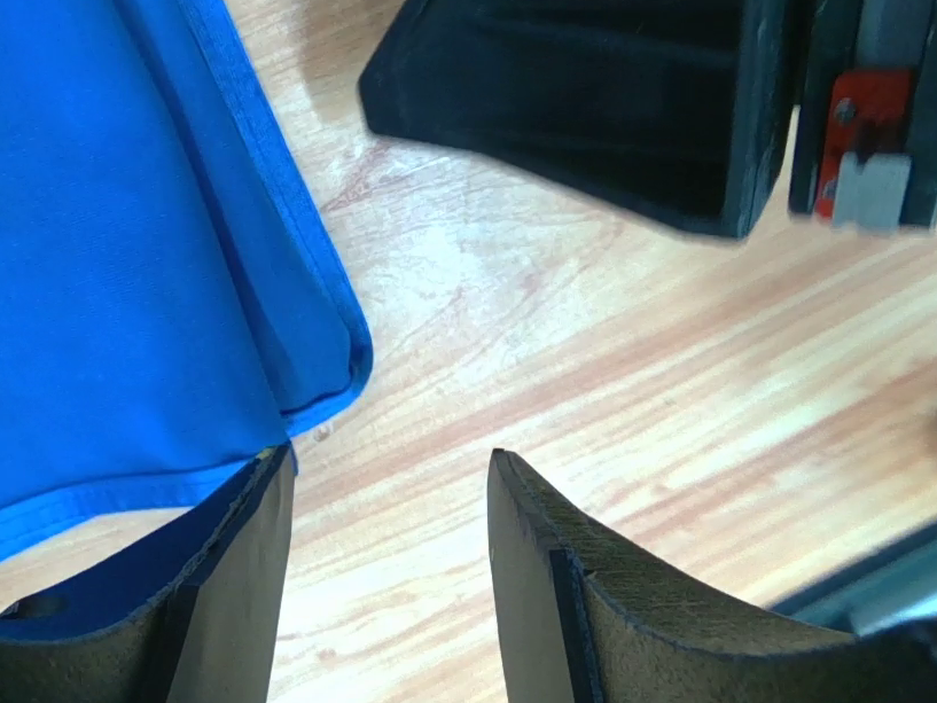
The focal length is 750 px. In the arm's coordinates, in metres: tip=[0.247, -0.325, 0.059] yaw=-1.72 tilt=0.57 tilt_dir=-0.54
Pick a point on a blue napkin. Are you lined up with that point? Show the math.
Blue napkin: pixel (2, 303)
Going straight down, the gripper lands at: (345, 384)
Gap right in the image ≈ -0.079 m
Gap up in the image ≈ 0.026 m
Image right, in the arm's axes = (cos(yaw), sin(yaw)) = (cos(-1.72), sin(-1.72)) = (-0.149, -0.989)
Image up, in the arm's axes = (-sin(yaw), cos(yaw)) = (0.989, -0.149)
Move = gap right × image right + gap up × image up = -0.079 × (-0.149, -0.989) + 0.026 × (0.989, -0.149) = (0.037, 0.074) m
Goal = tip + move = (0.247, -0.325) + (0.037, 0.074) = (0.284, -0.251) m
Distance to move = √(0.037² + 0.074²) = 0.083 m
Lined up (within 0.02 m)? 0.083 ≥ 0.02, so no
